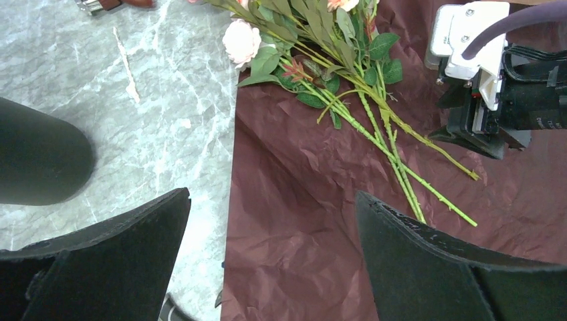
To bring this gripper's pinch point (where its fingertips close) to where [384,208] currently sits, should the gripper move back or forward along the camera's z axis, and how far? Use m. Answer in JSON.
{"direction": "back", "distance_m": 0.037}

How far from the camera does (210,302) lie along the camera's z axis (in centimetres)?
33.6

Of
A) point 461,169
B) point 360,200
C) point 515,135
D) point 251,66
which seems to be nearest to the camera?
point 360,200

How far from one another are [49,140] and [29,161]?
0.096ft

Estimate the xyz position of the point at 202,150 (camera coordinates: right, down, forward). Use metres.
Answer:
(-0.100, -0.015, 0.359)

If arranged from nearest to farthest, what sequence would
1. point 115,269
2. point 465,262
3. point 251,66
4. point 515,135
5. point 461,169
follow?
1. point 465,262
2. point 115,269
3. point 515,135
4. point 251,66
5. point 461,169

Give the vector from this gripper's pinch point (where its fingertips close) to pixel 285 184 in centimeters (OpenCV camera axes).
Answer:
(0.9, 1.0, 20.1)

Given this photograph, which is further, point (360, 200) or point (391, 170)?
point (391, 170)

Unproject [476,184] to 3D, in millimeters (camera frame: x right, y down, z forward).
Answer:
(267, 31, 394)

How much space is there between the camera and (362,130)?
0.367 meters

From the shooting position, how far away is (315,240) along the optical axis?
0.342 m

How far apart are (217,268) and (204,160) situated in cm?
13.1

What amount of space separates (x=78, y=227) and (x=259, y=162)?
22.1cm

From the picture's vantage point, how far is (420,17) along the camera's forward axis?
1.316ft

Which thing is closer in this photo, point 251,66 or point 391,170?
point 251,66

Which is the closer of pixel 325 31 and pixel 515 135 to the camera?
pixel 515 135

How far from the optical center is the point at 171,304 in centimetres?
32.6

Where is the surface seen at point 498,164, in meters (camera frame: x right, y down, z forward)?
(0.305, 0.004, 0.403)

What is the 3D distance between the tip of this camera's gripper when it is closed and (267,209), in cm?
19.1

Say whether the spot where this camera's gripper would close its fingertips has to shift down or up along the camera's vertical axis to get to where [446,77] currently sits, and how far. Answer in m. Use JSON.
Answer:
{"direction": "up", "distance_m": 0.083}

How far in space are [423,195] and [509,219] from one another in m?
0.131

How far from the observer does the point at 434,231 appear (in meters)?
0.092

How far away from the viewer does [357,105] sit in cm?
38.4

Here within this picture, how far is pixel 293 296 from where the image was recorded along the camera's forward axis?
32.8 centimetres

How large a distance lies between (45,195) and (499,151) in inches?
18.20

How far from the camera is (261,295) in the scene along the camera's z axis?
320mm
